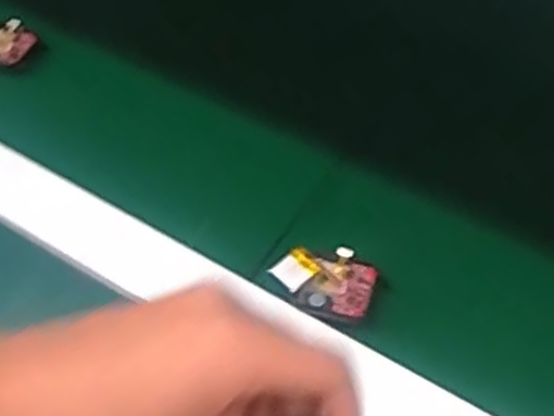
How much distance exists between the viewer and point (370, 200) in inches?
17.37

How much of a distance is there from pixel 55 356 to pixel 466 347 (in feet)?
0.723

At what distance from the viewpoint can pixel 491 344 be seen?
41.4 cm

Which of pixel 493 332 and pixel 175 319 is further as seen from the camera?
pixel 493 332

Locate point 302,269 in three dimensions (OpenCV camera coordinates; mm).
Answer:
(13, 32, 418)

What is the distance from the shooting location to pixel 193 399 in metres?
0.268

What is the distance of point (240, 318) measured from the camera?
26.8cm

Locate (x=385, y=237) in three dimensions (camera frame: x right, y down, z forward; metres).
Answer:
(0.059, 0.016, 0.434)

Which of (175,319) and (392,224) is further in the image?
(392,224)

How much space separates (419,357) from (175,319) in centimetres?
17.7

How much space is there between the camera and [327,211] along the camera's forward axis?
0.447m

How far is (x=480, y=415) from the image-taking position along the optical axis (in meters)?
0.384

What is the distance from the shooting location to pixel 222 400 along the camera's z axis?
268mm

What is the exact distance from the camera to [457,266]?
0.430 metres

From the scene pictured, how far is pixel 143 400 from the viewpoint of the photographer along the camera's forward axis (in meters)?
0.270

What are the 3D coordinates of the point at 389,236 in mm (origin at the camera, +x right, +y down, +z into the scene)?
(61, 15, 434)

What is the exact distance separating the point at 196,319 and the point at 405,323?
176mm

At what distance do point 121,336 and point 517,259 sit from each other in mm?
235

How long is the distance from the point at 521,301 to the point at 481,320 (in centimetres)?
2.3

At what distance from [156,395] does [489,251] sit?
0.228 metres
